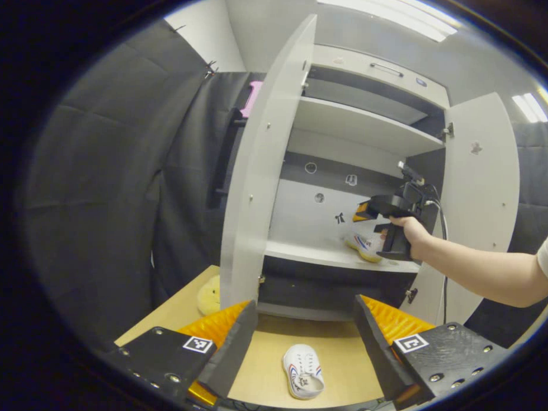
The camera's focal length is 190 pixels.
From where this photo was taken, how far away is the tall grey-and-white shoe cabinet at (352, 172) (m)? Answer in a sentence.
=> Along the camera's viewing axis, the tall grey-and-white shoe cabinet at (352, 172) is 0.617 metres out.
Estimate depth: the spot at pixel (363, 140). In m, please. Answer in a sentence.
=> Relative to the camera, the spot at pixel (363, 140) sits at a depth of 0.575 metres.
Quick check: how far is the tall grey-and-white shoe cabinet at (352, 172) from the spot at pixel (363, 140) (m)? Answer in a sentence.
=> The estimated distance from the spot at pixel (363, 140) to the tall grey-and-white shoe cabinet at (352, 172) is 0.142 metres.
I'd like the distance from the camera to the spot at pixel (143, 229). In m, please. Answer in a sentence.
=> The estimated depth of the spot at pixel (143, 229) from the camera is 0.730 metres.
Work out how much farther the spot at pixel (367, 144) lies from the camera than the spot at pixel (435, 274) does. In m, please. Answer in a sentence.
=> From the viewpoint, the spot at pixel (367, 144) is farther than the spot at pixel (435, 274) by approximately 0.281 metres.
